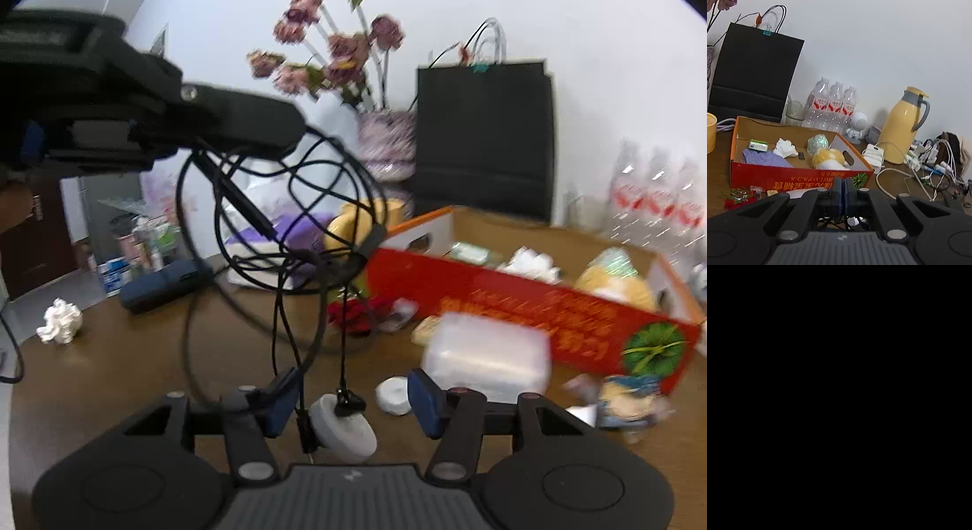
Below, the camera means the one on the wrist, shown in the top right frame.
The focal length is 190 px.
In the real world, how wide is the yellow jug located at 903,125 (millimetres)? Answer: 131 mm
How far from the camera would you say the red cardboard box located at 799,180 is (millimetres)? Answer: 355 mm
